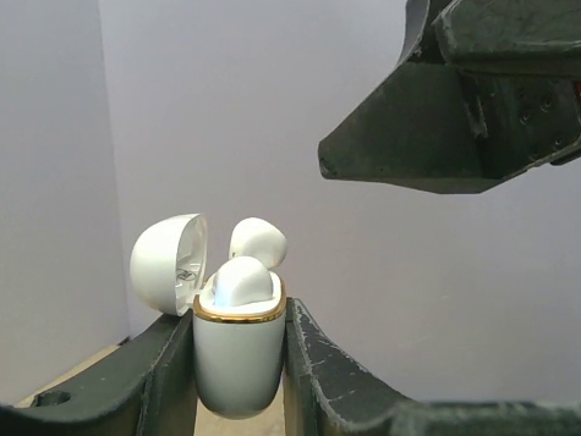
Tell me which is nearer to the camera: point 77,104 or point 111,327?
point 77,104

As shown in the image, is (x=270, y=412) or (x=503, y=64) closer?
(x=503, y=64)

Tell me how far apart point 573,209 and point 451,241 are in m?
0.145

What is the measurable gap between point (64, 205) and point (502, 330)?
0.672 metres

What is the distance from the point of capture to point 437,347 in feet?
2.264

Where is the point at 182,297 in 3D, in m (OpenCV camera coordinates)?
(-0.026, 0.019, 0.114)

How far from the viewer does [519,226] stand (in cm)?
61.4

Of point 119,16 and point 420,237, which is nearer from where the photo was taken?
point 420,237

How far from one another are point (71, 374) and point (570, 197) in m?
0.772

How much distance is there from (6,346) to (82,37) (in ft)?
1.587

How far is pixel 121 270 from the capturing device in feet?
2.884

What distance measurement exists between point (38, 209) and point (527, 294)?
2.288 feet

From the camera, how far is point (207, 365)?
108 millimetres

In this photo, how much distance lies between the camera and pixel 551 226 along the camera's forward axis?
0.602 metres

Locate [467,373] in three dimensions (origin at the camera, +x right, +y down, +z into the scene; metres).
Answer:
(0.252, 0.222, 0.681)

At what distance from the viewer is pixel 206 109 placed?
737 mm

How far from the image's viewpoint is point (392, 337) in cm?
71.3

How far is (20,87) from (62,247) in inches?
9.76

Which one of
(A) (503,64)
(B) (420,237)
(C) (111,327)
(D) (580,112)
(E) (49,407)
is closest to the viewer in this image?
(E) (49,407)

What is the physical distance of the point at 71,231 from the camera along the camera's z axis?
0.754 meters

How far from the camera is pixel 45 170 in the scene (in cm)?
69.7

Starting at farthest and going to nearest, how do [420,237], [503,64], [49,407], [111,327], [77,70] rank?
[111,327] → [77,70] → [420,237] → [503,64] → [49,407]

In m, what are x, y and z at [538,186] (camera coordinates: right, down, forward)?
(0.303, -0.038, 0.595)
